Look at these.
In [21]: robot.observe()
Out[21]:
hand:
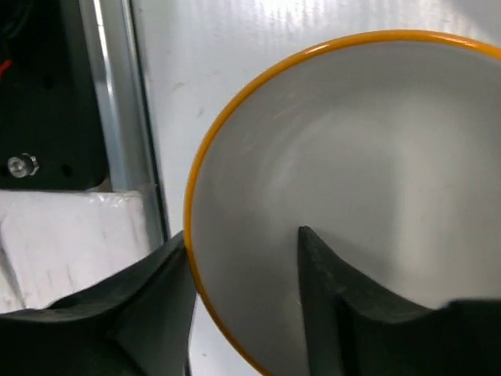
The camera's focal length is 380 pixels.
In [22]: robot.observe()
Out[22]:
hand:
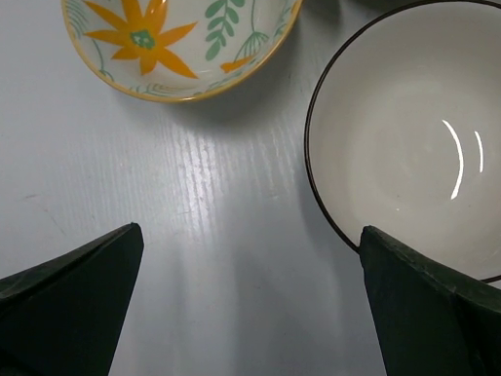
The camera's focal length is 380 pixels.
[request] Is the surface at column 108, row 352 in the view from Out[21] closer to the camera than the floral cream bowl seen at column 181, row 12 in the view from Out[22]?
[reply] Yes
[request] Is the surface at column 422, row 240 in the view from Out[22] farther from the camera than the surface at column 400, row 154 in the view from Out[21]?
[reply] Yes
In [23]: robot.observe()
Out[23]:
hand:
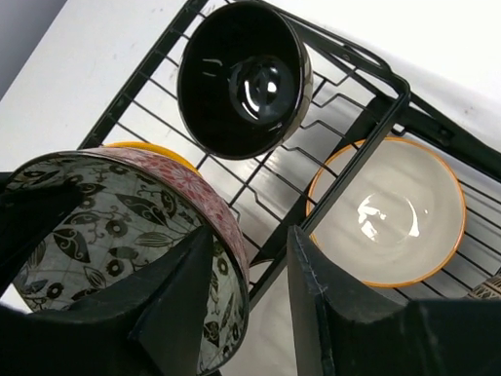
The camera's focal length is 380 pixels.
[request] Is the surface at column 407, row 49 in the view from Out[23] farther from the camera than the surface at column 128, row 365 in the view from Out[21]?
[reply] Yes
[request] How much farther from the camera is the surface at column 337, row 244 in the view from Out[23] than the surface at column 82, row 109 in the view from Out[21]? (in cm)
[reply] 14.4
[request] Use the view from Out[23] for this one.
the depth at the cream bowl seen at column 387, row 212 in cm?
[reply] 31.7
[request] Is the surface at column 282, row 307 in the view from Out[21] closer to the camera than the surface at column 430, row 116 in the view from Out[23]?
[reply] Yes
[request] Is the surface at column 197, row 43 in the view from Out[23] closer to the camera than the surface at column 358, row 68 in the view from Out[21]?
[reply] No
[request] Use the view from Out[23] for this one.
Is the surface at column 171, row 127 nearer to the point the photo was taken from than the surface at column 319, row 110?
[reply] No
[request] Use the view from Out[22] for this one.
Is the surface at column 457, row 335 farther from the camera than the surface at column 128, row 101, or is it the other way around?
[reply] surface at column 128, row 101
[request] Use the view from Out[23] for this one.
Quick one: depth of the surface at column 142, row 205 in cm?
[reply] 20.0
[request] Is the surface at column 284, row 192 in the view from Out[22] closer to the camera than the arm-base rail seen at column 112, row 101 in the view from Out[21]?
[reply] No
